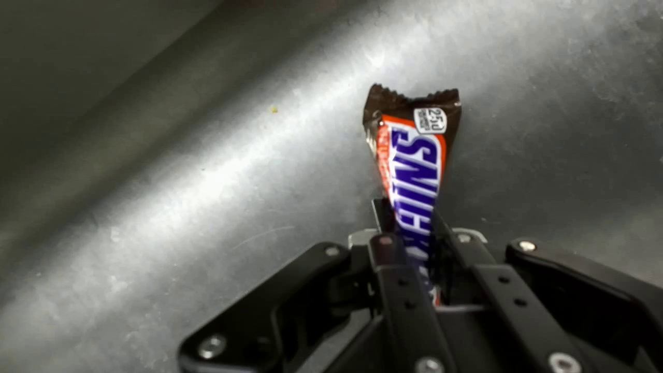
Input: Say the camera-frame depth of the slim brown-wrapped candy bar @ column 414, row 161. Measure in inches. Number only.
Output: 5.6
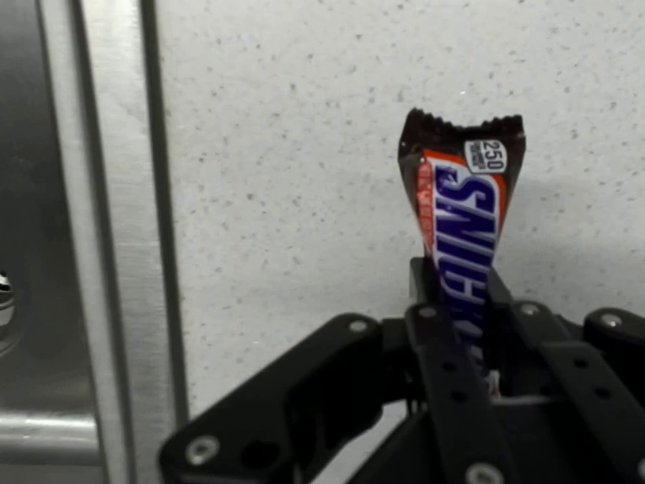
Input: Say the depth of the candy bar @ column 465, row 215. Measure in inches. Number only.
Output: 5.5
